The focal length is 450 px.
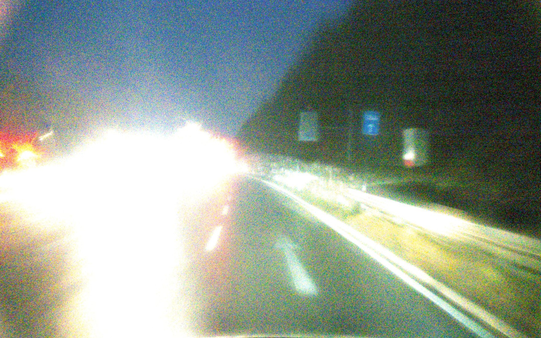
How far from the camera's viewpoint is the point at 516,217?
784cm

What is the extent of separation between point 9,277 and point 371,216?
7009mm

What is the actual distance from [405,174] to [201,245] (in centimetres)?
869

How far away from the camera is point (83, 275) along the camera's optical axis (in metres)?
6.18

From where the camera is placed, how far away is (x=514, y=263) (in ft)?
17.1

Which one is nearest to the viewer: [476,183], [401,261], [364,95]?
[401,261]

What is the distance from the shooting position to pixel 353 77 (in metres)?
13.2

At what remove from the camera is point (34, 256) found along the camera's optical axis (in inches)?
284

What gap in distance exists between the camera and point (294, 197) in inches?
849

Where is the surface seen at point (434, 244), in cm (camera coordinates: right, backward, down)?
(235, -672, 110)

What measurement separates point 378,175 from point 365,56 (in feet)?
12.9

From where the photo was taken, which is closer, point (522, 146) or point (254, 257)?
point (254, 257)

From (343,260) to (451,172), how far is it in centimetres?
603

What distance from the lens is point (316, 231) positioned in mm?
10450

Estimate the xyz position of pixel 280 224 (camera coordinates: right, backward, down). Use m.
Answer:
(0.14, -11.63, 1.42)

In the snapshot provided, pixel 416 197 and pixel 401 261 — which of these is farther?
pixel 416 197

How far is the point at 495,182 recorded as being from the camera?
9564 millimetres

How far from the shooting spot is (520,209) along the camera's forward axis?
7.86 meters

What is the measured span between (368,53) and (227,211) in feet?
21.4

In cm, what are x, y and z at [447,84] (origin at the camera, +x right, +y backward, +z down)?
(665, -1755, -300)

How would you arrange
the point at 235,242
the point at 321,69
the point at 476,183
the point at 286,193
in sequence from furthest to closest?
1. the point at 321,69
2. the point at 286,193
3. the point at 476,183
4. the point at 235,242

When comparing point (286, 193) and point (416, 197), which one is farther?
point (286, 193)

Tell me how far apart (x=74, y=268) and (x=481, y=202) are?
7.79 m
